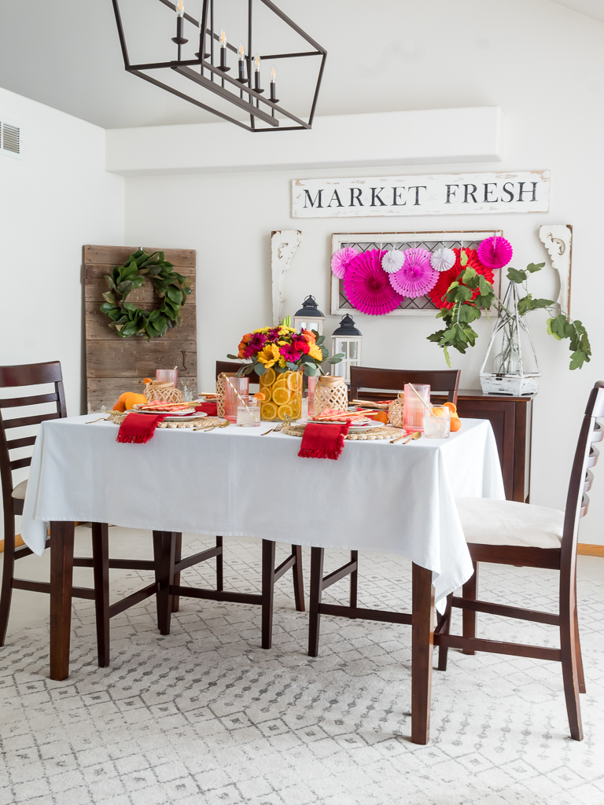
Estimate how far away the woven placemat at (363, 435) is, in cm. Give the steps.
Edges: (281, 431), (403, 433)
True span ≈ 37.0 cm
Span in pixels = √((403 − 281)² + (433 − 431)²) = 122 px
Focal length ≈ 730 px
Depth = focal length × true span / span in pixels = 730 × 37.0 / 122 = 221.4 cm
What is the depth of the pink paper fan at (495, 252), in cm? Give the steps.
Edges: (477, 252), (512, 252)
True span ≈ 20.1 cm
Span in pixels = 512 − 477 = 35 px
Depth = focal length × true span / span in pixels = 730 × 20.1 / 35 = 419.2 cm
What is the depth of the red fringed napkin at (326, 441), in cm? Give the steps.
Edges: (298, 455), (348, 422)
True span ≈ 17.6 cm
Span in pixels = √((348 − 298)² + (455 − 422)²) = 60 px
Depth = focal length × true span / span in pixels = 730 × 17.6 / 60 = 214.1 cm
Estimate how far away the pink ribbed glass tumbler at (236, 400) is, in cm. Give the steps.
Edges: (235, 376), (234, 423)
True span ≈ 16.0 cm
Span in pixels = √((235 − 234)² + (423 − 376)²) = 47 px
Depth = focal length × true span / span in pixels = 730 × 16.0 / 47 = 248.5 cm
